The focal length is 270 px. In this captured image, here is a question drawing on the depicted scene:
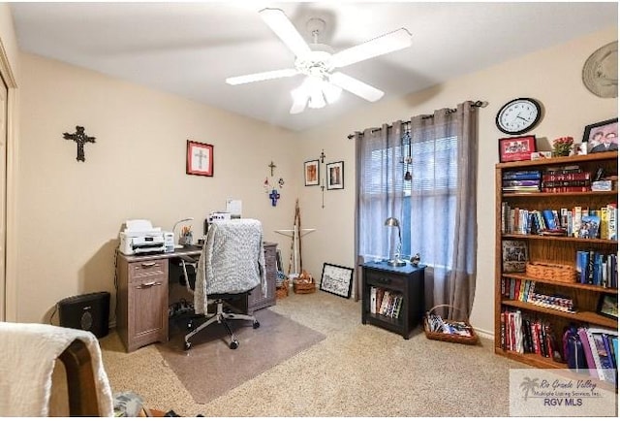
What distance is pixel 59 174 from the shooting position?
2.36 meters

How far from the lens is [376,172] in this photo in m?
3.19

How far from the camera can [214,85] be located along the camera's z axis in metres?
2.75

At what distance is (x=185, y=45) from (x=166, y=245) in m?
1.70

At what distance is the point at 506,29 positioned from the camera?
1883 mm

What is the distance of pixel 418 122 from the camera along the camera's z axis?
2775mm

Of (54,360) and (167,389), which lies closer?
(54,360)

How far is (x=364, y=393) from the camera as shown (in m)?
1.71

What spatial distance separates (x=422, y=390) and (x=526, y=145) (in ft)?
6.48

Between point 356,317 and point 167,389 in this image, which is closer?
point 167,389

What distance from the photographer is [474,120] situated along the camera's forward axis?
97.0 inches

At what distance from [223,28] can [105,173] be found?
175cm

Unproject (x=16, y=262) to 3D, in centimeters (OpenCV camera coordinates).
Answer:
(-212, 38, 199)

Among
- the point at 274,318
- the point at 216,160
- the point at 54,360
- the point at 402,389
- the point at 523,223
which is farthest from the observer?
the point at 216,160

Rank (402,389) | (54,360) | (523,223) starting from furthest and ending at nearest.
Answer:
(523,223)
(402,389)
(54,360)

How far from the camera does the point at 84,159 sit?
8.11ft

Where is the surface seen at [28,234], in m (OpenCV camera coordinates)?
(-2.27, 0.19, 2.22)

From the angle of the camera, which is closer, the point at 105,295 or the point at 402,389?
the point at 402,389

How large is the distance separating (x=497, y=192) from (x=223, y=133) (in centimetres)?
297

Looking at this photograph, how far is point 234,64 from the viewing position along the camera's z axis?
2.31 m

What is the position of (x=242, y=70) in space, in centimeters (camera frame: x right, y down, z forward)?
(-59, -122, 240)

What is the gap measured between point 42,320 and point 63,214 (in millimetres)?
886

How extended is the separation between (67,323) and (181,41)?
2394mm
